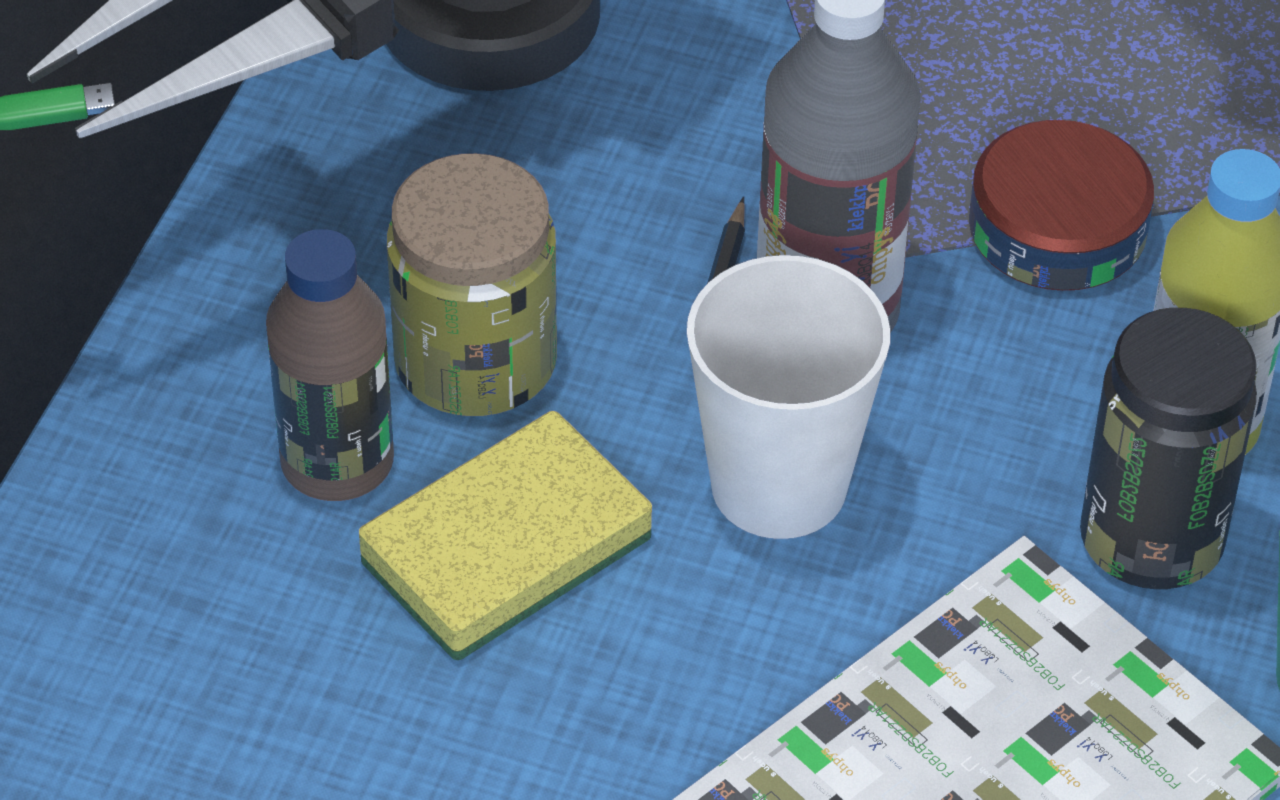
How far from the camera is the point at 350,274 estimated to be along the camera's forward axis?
1.589 m

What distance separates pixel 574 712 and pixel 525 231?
0.212 meters

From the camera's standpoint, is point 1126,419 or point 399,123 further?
point 399,123

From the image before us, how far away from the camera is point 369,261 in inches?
69.74

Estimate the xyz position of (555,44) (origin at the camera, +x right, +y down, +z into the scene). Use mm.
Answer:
(-41, -174, 1831)

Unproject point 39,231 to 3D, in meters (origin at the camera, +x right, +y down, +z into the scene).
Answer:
(-0.299, -0.084, 1.866)

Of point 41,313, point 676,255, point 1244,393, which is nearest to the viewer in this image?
point 1244,393

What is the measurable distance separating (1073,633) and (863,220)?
0.675 ft

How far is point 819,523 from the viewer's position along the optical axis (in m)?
1.667

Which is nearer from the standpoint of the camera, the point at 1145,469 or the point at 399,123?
the point at 1145,469

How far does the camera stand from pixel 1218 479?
1.593m

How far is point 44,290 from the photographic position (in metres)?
1.894

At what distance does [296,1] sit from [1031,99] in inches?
15.99

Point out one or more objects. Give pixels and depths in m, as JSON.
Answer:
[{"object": "cup", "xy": [785, 358], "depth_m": 1.671}, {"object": "sponge", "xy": [505, 534], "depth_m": 1.638}]

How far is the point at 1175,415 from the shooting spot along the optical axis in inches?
61.33

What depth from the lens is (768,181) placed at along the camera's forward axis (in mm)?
1675

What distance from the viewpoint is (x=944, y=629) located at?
162.3 cm

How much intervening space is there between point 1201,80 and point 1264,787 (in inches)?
16.67
